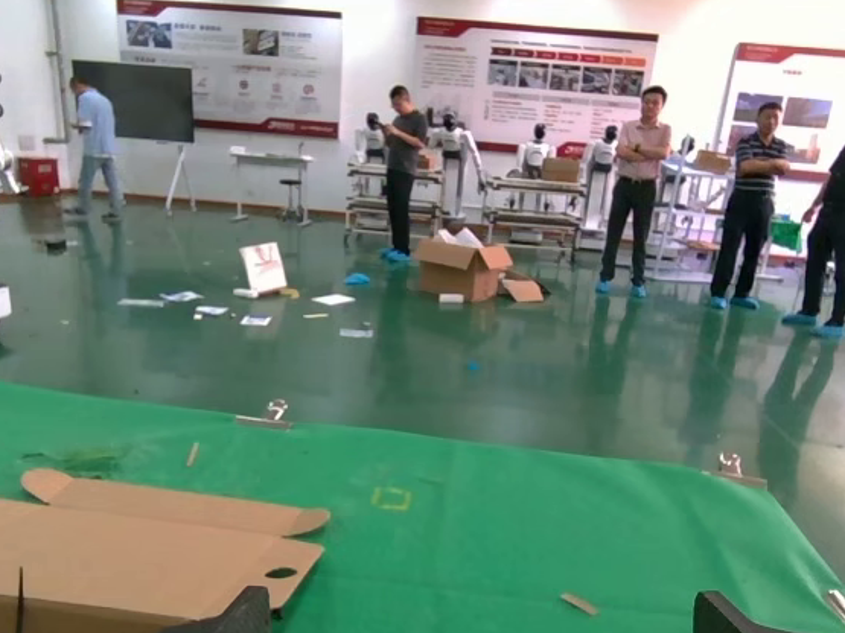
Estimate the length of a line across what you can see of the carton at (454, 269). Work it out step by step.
True size ~ 56.1 cm
Endpoints: (421, 266), (498, 275)
Size in pixels = sqrt((498 - 421)**2 + (275 - 266)**2) = 78 px
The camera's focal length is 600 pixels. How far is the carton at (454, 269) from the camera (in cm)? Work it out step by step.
Depth = focal length * true size / size in pixels = 600 * 56.1 / 78 = 431.5 cm
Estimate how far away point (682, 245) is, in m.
4.976
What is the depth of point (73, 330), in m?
3.059
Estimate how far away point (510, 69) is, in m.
4.995
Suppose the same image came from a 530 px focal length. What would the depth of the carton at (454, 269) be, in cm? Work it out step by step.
Depth = focal length * true size / size in pixels = 530 * 56.1 / 78 = 381.2 cm
